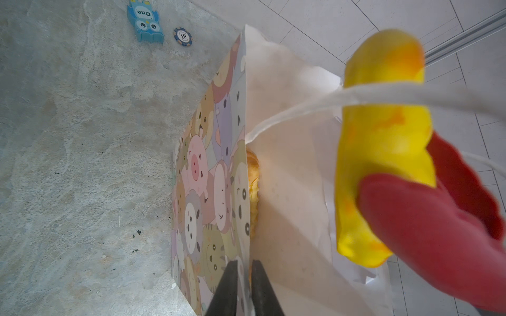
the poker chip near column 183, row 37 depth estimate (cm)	38.4
